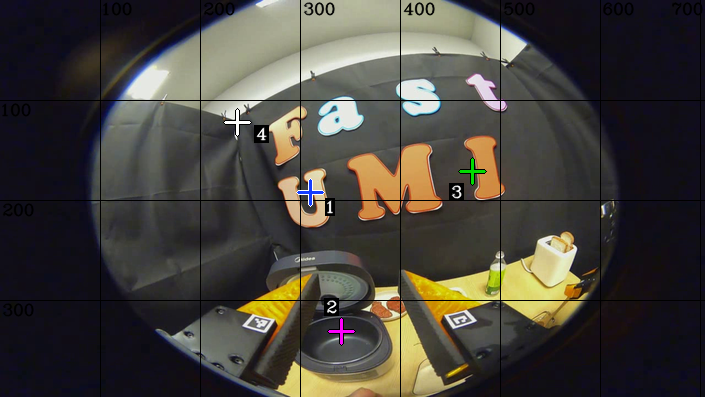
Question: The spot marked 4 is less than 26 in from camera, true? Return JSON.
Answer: {"value": false}

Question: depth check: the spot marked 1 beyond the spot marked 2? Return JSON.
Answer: {"value": true}

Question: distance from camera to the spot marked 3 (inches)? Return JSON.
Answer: {"value_in": 23.0}

